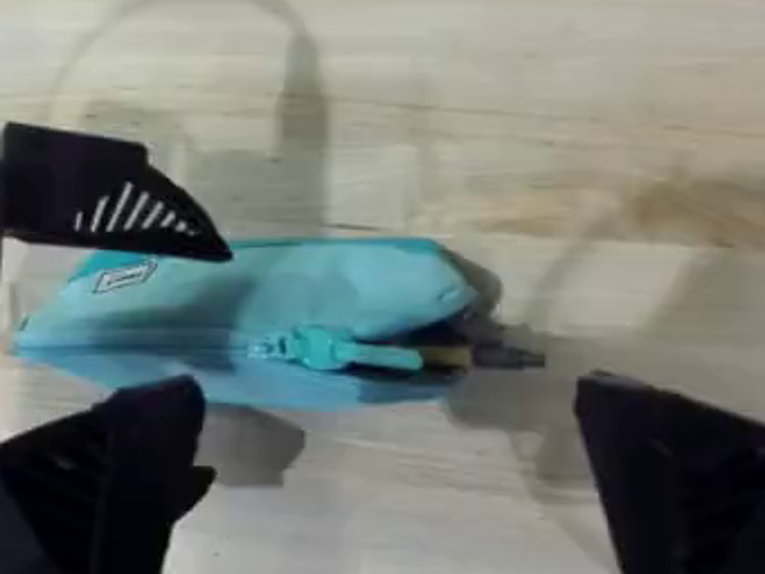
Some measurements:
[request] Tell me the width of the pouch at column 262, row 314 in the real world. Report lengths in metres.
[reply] about 0.08 metres
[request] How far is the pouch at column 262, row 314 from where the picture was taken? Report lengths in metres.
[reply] about 0.38 metres
